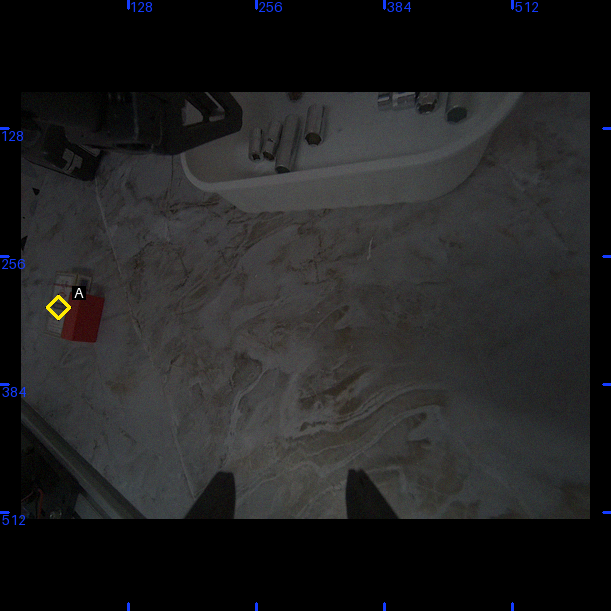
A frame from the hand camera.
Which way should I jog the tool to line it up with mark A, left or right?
left
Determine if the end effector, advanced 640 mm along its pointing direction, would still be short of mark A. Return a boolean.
false
